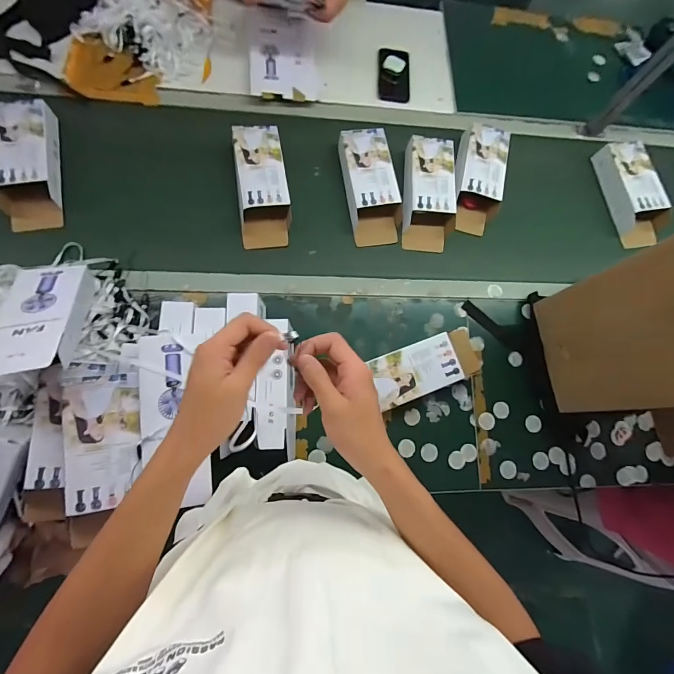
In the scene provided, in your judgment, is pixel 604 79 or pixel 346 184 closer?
pixel 346 184

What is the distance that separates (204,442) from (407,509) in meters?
0.186

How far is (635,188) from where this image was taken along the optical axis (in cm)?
81.5

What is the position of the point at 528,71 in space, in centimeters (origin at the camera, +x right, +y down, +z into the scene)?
(53.2, -73.8, 98.8)

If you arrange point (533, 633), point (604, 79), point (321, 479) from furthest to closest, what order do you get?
point (604, 79)
point (321, 479)
point (533, 633)

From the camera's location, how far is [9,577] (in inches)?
23.98

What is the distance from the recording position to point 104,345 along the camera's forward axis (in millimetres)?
616

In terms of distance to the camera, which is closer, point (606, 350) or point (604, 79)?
point (606, 350)

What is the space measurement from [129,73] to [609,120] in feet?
3.629

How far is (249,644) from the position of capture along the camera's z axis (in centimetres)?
21.6

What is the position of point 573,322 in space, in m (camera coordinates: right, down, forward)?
(0.411, -0.026, 0.620)

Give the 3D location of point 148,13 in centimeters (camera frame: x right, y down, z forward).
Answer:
(-41.4, -71.2, 78.3)

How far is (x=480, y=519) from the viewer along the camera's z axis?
142.5 cm

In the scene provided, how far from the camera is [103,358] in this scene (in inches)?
24.10

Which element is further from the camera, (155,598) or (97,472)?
(97,472)

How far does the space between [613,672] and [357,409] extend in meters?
1.677

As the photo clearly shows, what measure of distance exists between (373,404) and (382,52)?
3.034 feet

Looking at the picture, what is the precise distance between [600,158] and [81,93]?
119.7 cm

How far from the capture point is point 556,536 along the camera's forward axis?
49.30 inches

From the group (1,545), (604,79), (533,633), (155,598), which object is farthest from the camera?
(604,79)

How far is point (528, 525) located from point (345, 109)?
154.9 cm

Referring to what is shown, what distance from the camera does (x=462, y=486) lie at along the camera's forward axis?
0.698m

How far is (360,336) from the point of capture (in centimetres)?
73.0
